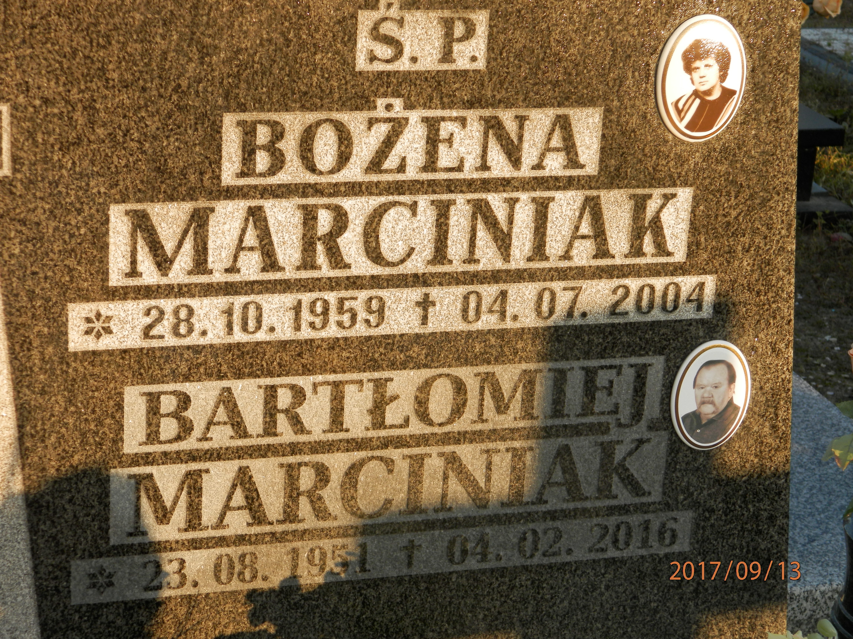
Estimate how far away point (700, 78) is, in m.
1.855
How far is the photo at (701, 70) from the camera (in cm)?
185.9
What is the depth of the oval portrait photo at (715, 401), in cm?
197.3
